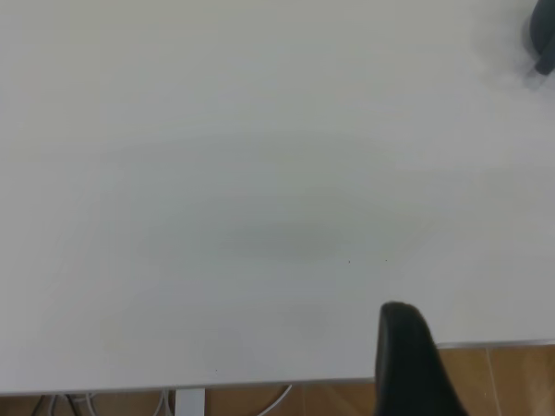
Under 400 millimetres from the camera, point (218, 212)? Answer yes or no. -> No
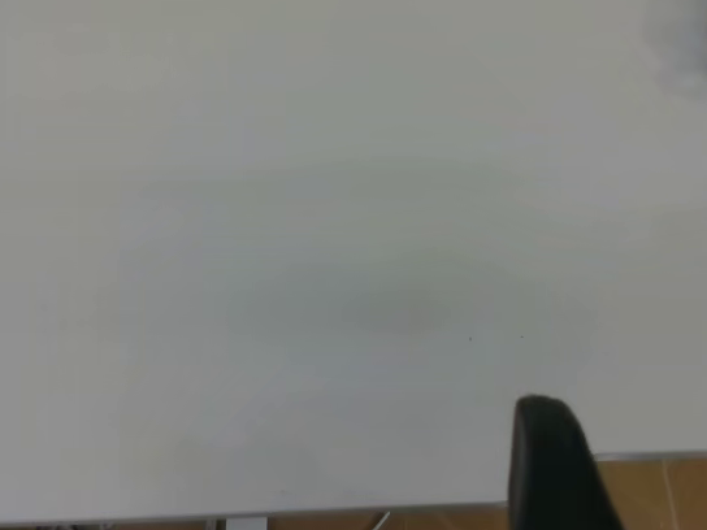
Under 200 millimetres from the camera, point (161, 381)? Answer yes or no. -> No
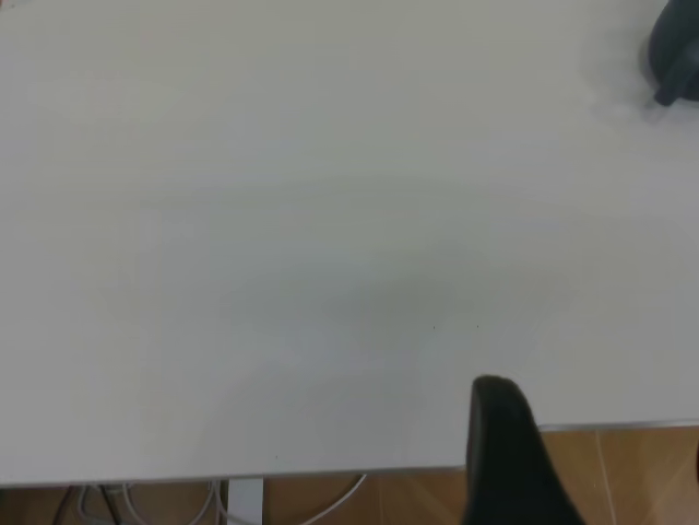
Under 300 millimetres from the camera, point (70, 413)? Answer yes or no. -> No
